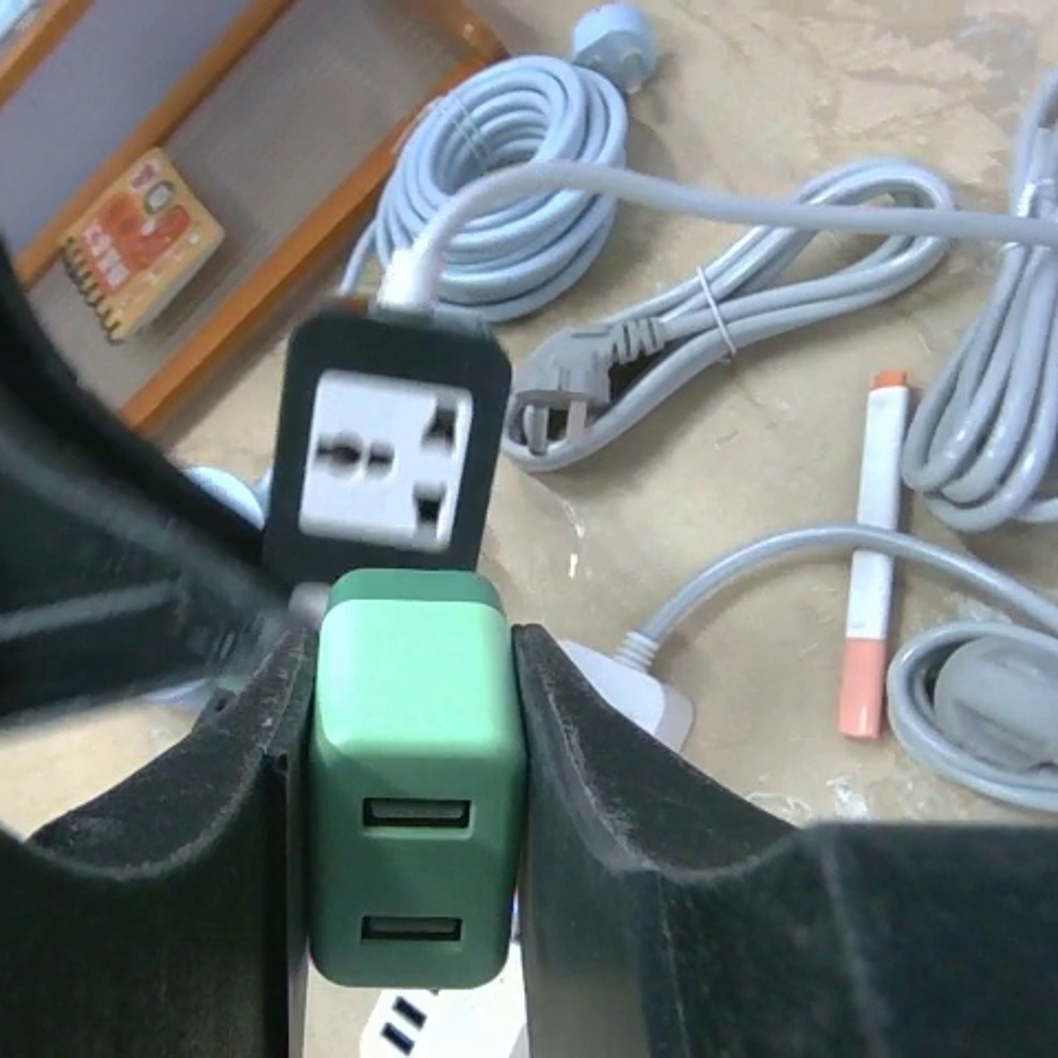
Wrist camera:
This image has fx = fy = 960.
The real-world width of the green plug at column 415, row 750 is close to 2.4cm.
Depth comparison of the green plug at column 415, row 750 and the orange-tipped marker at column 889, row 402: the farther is the orange-tipped marker.
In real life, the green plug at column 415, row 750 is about 5.3cm long.
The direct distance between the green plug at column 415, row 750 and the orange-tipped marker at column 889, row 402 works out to 27.7cm.
